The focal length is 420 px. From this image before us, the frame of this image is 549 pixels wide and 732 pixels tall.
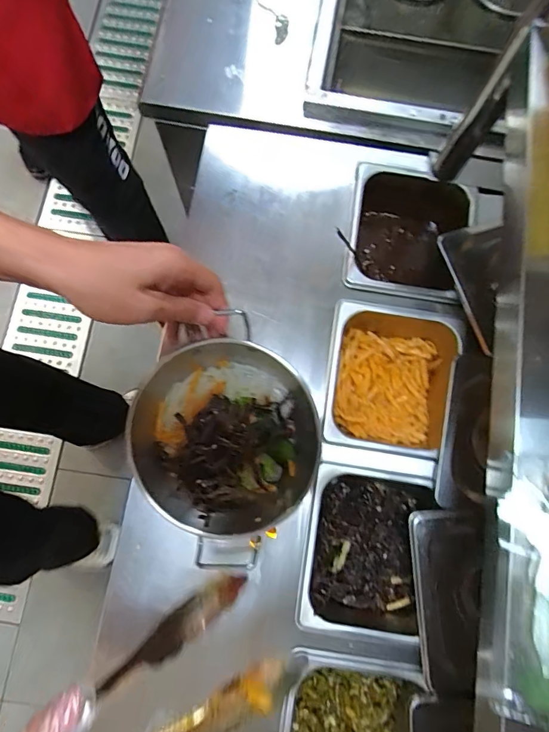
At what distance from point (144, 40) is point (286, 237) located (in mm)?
1578

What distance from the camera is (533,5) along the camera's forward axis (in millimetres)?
369

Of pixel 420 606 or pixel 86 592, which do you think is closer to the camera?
pixel 420 606

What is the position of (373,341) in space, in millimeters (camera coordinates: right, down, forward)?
(128, -31, 545)

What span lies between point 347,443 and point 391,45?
24.59 inches

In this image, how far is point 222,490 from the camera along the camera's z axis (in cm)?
42.2

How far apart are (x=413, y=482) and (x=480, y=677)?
192 mm

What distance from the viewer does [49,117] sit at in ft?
2.273

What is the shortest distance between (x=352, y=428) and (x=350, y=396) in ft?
0.129

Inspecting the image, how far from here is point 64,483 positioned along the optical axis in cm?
120.3

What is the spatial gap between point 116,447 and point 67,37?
36.36 inches

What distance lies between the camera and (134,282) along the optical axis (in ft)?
1.062

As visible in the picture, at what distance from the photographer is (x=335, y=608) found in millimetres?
478

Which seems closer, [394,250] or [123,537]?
[123,537]

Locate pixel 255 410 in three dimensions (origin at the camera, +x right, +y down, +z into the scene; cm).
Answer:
(-1.9, 4.6, 43.6)

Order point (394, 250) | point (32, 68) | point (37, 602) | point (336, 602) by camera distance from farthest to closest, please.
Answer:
point (37, 602) → point (32, 68) → point (394, 250) → point (336, 602)

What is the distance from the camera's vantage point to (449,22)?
671 mm

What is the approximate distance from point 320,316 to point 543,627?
35.4 cm

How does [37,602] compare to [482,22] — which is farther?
[37,602]

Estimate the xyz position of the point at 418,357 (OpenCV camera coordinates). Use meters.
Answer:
(0.189, -0.011, 0.553)

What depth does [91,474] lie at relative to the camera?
120.9cm

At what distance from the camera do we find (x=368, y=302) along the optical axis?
20.12 inches

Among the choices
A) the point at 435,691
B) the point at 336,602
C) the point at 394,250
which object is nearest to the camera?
the point at 435,691
